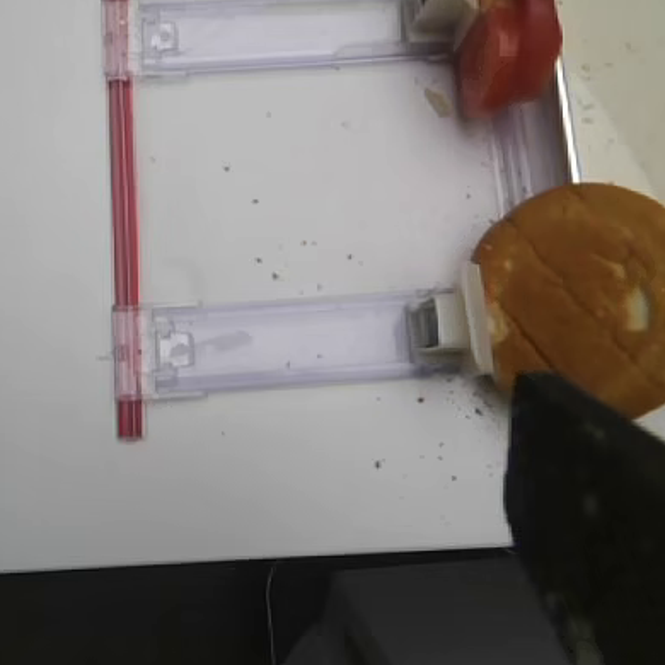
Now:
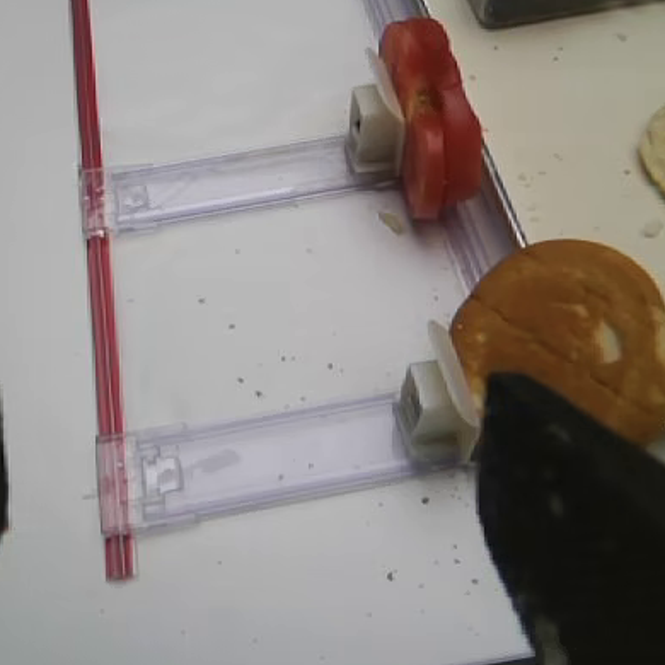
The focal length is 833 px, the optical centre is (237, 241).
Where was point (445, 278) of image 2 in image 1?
[482, 176]
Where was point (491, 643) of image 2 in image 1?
[458, 533]
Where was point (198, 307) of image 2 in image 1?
[223, 176]
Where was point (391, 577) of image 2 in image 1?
[378, 465]
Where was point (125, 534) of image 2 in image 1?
[137, 400]
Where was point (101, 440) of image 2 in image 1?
[117, 309]
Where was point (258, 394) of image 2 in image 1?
[274, 276]
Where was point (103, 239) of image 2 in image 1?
[125, 83]
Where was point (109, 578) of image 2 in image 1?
[120, 437]
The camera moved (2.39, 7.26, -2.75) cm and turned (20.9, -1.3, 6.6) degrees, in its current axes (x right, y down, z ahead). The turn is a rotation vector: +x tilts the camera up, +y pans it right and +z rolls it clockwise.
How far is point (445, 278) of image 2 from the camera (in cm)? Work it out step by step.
Match in image 1: (482, 176)
Lens distortion: small
Corrected for the turn = (482, 176) rotated by (-20.9, 1.3, -6.6) degrees = (520, 456)
Shift in y = 456 - 278 = 178 px
Pixels from centre = 456 - 241 = 215 px
Depth = (focal length × move down - pixels from centre × move ahead) / shift = (833 × 7.26 - 215 × (-2.75)) / 178 = (6047.58 - (-591.25)) / 178 = 6638.83 / 178 = 37.3 cm
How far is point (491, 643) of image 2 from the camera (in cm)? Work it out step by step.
Match in image 1: (458, 533)
Lens distortion: small
Corrected for the turn = (458, 533) rotated by (-20.9, 1.3, -6.6) degrees = (592, 910)
Shift in y = 910 - 643 = 267 px
Pixels from centre = 910 - 241 = 669 px
Depth = (focal length × move down - pixels from centre × move ahead) / shift = (833 × 7.26 - 669 × (-2.75)) / 267 = (6047.58 - (-1839.75)) / 267 = 7887.33 / 267 = 29.5 cm
